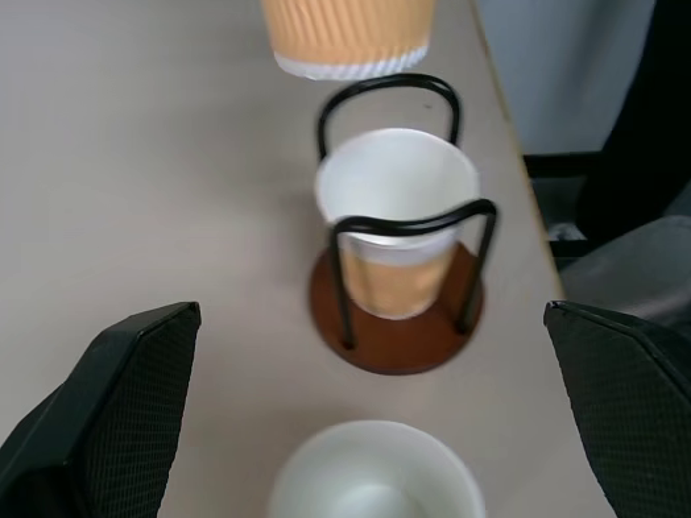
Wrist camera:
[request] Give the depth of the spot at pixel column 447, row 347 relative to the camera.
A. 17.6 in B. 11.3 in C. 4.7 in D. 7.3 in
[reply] B
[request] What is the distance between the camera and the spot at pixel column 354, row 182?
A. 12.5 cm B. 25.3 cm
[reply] B
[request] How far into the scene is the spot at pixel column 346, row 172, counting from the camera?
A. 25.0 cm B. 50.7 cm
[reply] A
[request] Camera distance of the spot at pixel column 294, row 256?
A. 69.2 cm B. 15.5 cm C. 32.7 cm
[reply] C
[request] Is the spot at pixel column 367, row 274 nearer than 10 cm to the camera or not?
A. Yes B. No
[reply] B
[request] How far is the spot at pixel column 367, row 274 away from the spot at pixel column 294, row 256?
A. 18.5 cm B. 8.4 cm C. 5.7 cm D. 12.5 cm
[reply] B
